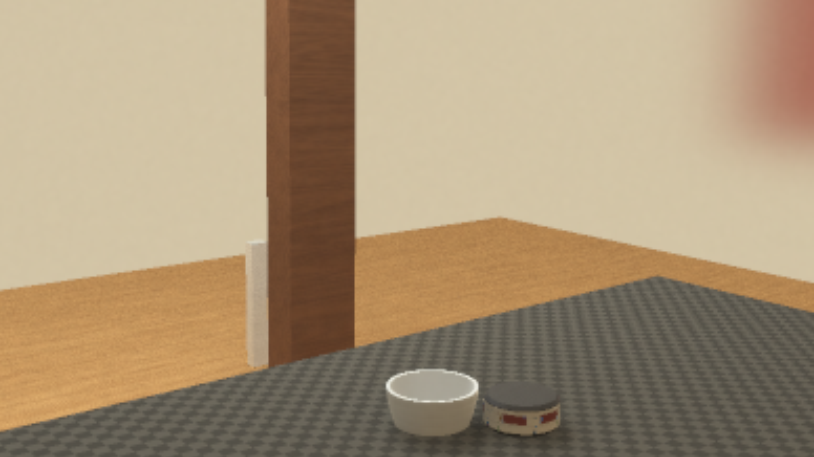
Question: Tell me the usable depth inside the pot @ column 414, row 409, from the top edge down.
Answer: 38 mm.

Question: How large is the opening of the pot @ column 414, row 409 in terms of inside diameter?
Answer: 95 mm.

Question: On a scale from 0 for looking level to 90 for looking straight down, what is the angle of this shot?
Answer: 11 deg.

